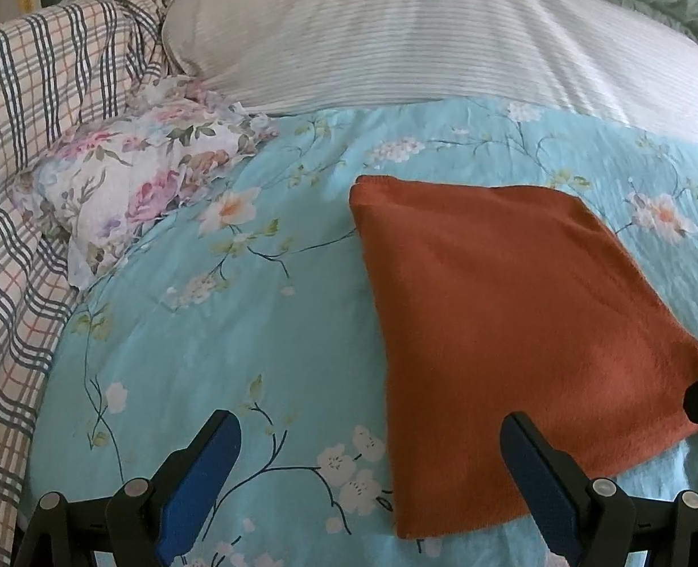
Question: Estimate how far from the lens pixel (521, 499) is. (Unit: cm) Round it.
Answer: Around 14 cm

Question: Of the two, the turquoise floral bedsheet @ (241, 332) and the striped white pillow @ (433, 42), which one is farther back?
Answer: The striped white pillow

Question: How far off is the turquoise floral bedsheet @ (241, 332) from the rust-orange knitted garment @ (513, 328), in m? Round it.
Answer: Around 0.21 m

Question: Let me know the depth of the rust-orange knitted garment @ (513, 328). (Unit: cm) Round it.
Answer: Around 20 cm

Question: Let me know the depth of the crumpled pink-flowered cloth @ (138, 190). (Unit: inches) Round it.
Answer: Around 17 in

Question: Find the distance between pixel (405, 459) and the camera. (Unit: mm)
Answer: Around 163 mm

